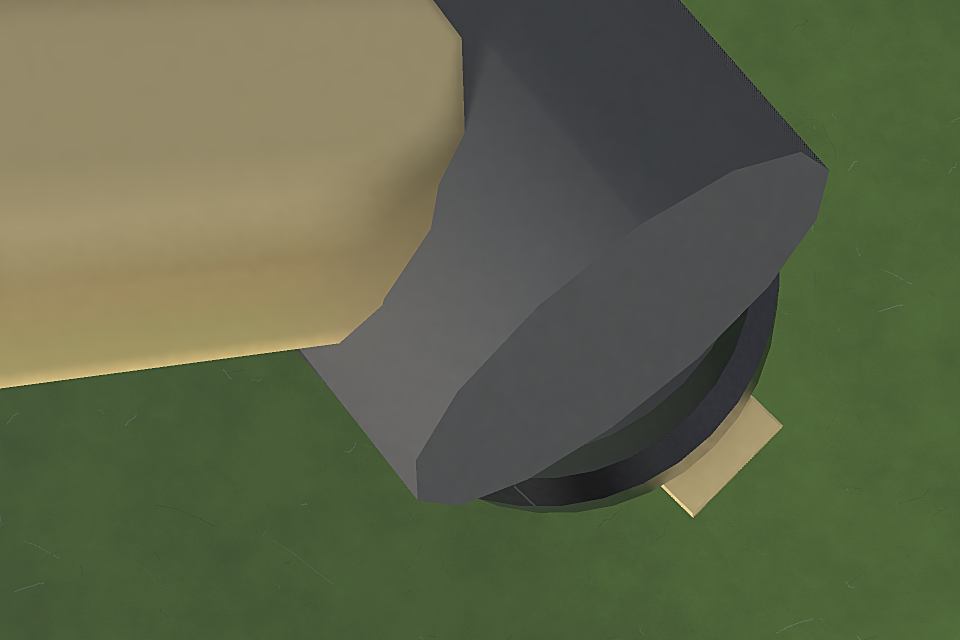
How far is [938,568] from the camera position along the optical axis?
2000 millimetres

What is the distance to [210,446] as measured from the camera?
1.941 meters

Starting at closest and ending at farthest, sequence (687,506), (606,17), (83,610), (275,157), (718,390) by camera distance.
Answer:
1. (275,157)
2. (606,17)
3. (718,390)
4. (687,506)
5. (83,610)

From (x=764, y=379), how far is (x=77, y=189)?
1784 millimetres

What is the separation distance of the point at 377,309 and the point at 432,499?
31mm

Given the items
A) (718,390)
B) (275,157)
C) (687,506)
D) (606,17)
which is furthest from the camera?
(687,506)

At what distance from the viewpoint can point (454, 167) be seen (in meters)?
0.321

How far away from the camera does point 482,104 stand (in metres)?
0.322

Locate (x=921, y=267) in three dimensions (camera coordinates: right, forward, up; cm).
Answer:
(32.2, 212.6, 3.8)

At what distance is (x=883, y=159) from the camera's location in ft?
7.116

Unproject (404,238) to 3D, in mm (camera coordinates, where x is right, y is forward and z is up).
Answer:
(-8, 320, 9)

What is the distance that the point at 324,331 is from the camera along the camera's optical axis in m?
0.327

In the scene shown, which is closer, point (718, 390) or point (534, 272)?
point (534, 272)

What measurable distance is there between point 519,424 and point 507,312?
0.032 meters

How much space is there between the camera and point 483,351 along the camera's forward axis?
0.319 meters

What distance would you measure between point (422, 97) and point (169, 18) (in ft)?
0.109

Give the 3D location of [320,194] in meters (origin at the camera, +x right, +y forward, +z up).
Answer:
(-0.017, 0.308, 0.013)

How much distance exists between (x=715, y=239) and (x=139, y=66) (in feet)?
0.257

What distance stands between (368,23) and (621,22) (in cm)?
3.1

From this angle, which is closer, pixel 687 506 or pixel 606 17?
pixel 606 17

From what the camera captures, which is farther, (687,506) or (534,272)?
(687,506)

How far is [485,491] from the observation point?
1.179 feet

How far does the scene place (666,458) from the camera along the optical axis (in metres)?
0.497
